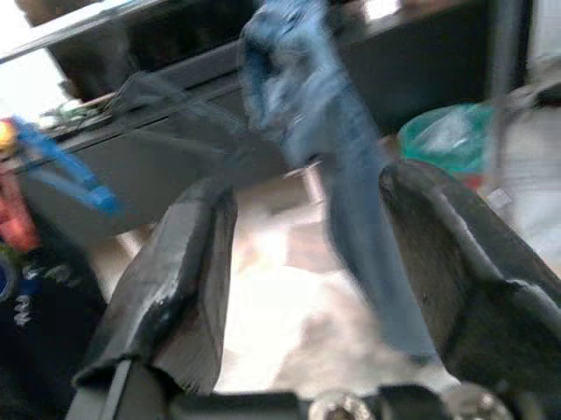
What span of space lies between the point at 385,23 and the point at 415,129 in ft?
1.128

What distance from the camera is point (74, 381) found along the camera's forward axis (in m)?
0.060

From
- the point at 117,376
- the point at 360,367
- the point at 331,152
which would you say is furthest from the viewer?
the point at 360,367

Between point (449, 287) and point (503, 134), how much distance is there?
0.680 meters

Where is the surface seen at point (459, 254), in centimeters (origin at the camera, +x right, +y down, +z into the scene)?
(3.3, 1.0, 6.2)

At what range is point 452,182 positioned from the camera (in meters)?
0.074

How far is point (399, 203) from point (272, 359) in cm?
94.8

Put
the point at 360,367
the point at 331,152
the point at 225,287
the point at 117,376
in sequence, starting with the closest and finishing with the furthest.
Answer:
the point at 117,376 → the point at 225,287 → the point at 331,152 → the point at 360,367

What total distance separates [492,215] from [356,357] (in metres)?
0.896

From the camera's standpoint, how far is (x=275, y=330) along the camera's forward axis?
3.289 ft

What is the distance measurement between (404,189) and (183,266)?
5.3 cm

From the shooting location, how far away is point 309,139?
1.421 ft

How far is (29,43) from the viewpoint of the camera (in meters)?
0.405

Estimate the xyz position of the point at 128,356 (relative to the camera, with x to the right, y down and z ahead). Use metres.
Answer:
(-0.025, 0.026, 0.058)

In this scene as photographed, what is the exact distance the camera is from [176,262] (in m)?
0.060

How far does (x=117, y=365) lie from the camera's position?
0.058 meters

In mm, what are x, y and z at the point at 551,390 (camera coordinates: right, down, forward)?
(46, 32, 59)

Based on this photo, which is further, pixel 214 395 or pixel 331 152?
pixel 331 152

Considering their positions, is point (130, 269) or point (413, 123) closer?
point (130, 269)

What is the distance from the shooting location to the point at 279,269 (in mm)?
1186

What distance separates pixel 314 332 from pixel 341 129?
74.5cm

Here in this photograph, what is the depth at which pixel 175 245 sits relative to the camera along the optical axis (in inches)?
2.46
